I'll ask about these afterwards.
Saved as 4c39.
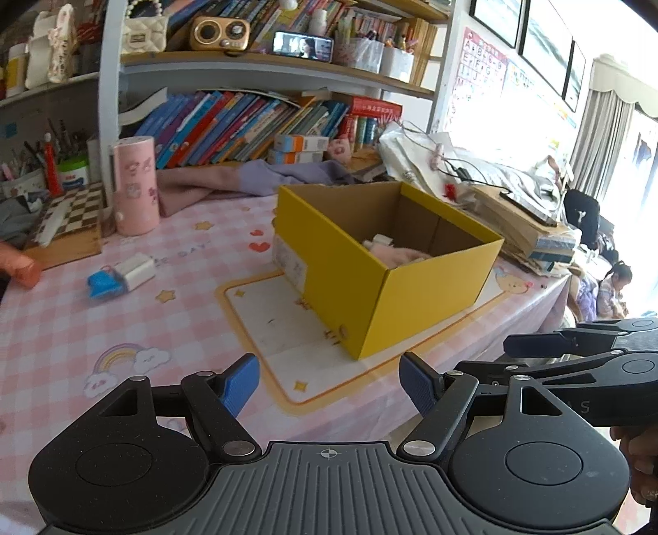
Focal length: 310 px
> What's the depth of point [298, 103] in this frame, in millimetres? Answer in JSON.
{"result_mm": 737}
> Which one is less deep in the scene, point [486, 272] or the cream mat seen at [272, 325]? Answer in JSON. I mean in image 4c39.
{"result": "cream mat seen at [272, 325]"}
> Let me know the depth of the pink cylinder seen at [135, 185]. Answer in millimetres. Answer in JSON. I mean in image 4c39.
{"result_mm": 395}
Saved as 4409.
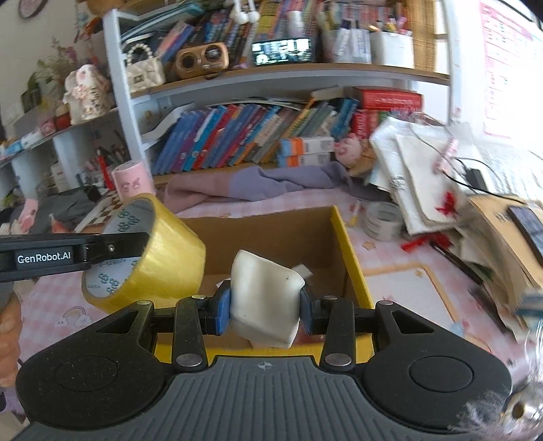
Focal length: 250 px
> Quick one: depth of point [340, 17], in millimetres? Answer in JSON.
{"result_mm": 434}
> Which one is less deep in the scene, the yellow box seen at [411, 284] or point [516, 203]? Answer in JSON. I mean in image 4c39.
{"result": "yellow box seen at [411, 284]"}
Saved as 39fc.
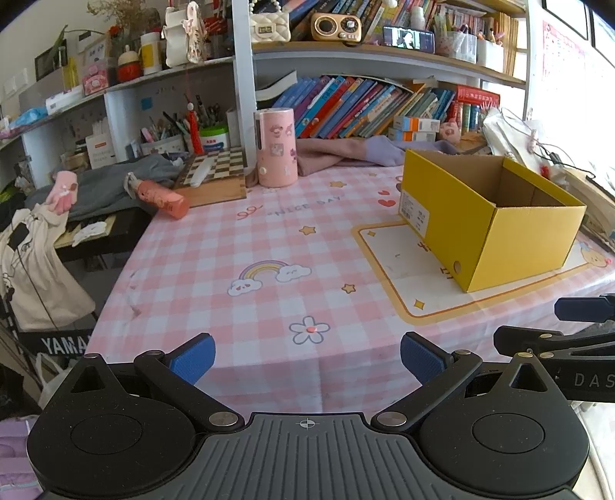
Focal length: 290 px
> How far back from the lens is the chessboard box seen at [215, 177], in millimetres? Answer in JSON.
{"result_mm": 516}
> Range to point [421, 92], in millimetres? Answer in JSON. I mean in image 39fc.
{"result_mm": 708}
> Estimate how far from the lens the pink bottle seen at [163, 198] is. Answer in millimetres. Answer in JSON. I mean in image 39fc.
{"result_mm": 457}
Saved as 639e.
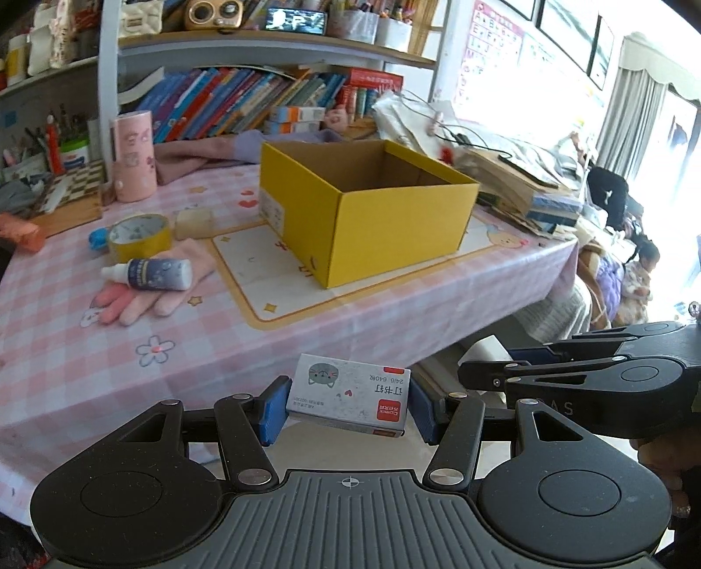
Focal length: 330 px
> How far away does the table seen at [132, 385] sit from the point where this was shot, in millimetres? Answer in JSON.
{"result_mm": 226}
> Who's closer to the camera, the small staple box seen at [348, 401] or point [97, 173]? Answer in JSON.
{"result": "small staple box seen at [348, 401]"}
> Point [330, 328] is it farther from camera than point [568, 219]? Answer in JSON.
{"result": false}
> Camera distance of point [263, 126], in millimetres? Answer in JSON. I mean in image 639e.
{"result_mm": 743}
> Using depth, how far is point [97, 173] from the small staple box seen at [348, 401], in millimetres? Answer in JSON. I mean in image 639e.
{"result_mm": 664}
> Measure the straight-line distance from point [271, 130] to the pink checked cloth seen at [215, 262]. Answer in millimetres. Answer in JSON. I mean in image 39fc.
{"result_mm": 285}
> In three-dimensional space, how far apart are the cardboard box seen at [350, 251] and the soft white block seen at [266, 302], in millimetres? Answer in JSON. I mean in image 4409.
{"result_mm": 173}
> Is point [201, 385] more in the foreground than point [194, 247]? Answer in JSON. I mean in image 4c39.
{"result": true}
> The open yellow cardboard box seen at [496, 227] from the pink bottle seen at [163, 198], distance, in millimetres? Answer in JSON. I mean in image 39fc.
{"result_mm": 504}
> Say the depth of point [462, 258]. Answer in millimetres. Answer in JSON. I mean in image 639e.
{"result_mm": 466}
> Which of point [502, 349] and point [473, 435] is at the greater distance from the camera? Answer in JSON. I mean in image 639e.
{"result": "point [502, 349]"}
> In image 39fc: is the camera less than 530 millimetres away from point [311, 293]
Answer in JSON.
{"result": true}
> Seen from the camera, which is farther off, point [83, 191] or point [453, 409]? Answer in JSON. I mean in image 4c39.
{"result": "point [83, 191]"}
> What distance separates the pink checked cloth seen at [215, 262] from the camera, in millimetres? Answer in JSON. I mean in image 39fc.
{"result_mm": 371}
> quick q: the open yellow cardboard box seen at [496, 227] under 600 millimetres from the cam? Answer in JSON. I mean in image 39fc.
{"result": true}
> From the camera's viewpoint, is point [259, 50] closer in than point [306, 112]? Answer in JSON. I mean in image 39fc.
{"result": true}
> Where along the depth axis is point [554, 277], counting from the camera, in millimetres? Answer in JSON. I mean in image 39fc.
{"result_mm": 319}
